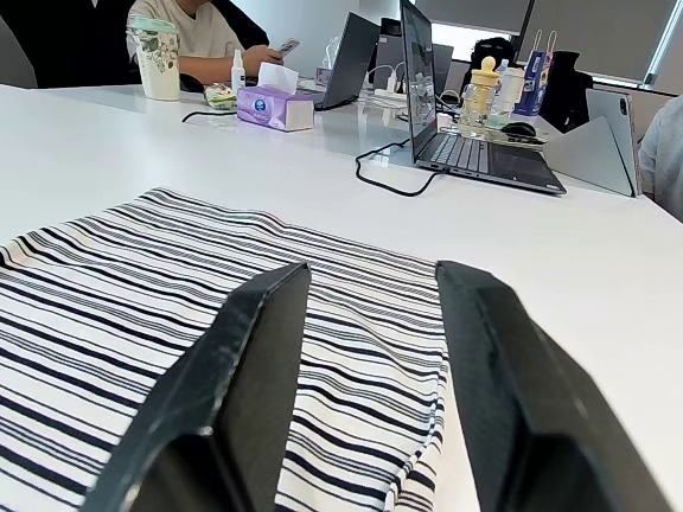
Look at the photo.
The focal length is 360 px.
Question: Which way should the gripper drift, right or left, to bump into the striped fabric at (109,293)?
Answer: Left

Question: Is it false that the laptop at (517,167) sits left of the photo's centre?
Answer: Yes

Question: Moving the laptop away from the photo's centre by pushing: which side is the pusher on, left or right?
Answer: Left

